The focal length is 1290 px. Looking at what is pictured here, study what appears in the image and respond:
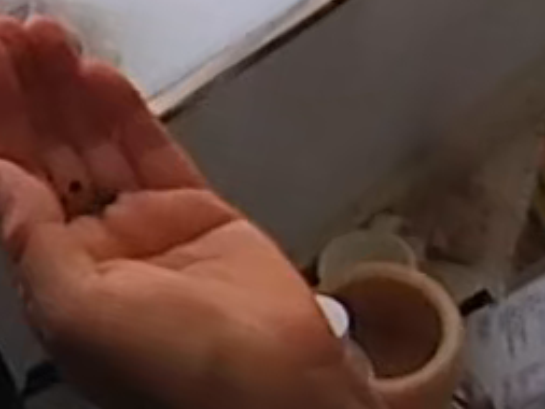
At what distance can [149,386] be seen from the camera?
14.18 inches

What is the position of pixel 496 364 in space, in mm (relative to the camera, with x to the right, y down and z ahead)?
(143, 102, 814)

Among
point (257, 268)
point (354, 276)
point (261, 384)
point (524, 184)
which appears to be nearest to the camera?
point (261, 384)

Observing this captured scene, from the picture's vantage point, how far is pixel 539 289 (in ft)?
2.73

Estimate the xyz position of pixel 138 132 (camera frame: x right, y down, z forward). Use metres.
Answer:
(-0.043, -0.023, 0.420)

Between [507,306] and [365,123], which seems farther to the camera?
[365,123]

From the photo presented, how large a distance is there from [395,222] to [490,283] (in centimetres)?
9.2

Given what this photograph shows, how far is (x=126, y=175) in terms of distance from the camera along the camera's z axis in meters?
0.42

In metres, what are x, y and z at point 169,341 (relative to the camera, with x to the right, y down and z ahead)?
(-0.029, 0.038, 0.360)

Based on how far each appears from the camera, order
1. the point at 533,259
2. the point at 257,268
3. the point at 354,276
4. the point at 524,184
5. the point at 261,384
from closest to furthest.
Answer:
1. the point at 261,384
2. the point at 257,268
3. the point at 354,276
4. the point at 533,259
5. the point at 524,184

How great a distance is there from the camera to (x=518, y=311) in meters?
0.82

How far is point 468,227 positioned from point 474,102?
0.350 ft

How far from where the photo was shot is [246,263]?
1.315ft

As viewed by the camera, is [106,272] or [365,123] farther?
[365,123]

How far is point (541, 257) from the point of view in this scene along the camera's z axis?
33.14 inches

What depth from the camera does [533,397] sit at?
2.569 feet

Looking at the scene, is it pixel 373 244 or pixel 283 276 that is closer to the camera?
pixel 283 276

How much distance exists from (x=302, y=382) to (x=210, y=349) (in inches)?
1.14

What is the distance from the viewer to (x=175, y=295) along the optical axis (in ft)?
1.21

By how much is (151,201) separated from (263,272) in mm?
44

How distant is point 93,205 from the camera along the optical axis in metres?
0.41

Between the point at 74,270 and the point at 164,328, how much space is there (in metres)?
0.03

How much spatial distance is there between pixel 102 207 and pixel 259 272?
0.06 m
